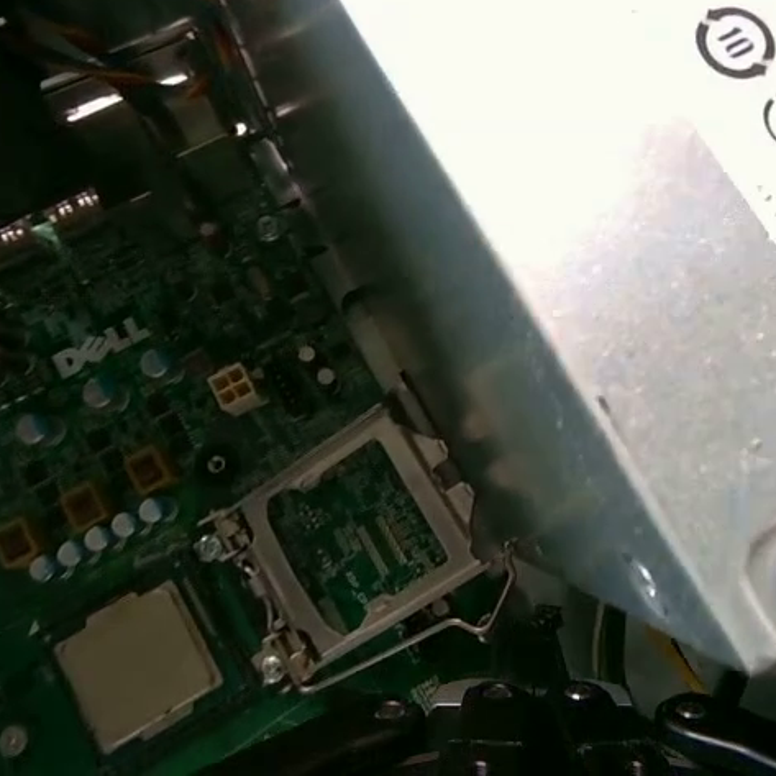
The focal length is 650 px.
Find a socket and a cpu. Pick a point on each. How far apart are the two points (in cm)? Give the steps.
Socket: pixel (358, 538), depth ≈ 17.9 cm
Cpu: pixel (135, 661), depth ≈ 16.3 cm
Difference across the image ≈ 6.1 cm
Depth difference = 17.9 - 16.3 = 1.6 cm
Total distance = sqrt(difference across the image^2 + depth difference^2) = sqrt(6.1^2 + 1.6^2) = 6.3 cm
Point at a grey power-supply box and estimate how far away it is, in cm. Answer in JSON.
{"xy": [734, 317], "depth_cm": 4.8}
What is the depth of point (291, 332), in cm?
18.9
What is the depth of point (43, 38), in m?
0.136
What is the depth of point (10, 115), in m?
0.121
